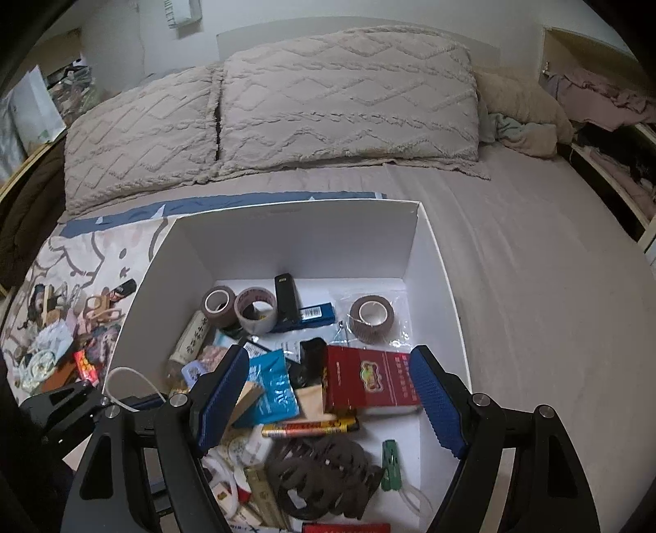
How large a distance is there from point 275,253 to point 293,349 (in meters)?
0.109

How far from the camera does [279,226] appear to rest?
9.89 inches

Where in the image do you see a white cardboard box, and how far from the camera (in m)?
(431,246), 0.195 m

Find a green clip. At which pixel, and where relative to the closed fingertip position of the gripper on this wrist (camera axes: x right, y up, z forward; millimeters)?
[392,459], offset (52, -117, 45)

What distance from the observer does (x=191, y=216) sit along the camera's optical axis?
0.240 metres

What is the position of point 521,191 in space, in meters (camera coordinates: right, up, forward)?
(0.461, 0.219, 0.451)

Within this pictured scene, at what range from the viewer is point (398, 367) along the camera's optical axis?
0.696 ft

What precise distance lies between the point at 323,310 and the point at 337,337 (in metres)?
0.034

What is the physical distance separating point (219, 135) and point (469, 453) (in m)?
0.719

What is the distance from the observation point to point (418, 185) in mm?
461

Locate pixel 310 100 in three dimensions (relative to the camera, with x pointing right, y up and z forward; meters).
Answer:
(-0.046, 0.412, 0.464)

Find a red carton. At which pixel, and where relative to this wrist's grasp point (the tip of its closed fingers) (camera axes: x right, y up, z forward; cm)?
(369, 379), offset (3.1, -4.3, 6.5)

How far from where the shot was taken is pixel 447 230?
1.243 ft

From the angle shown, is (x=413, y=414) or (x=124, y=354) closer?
(x=124, y=354)

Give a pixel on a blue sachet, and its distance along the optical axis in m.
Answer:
(273, 388), 0.203 m

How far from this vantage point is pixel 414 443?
0.637 ft

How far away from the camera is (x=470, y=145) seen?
19.08 inches

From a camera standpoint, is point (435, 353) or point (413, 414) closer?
point (435, 353)

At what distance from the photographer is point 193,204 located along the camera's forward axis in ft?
1.348

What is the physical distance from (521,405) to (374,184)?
1.460 feet
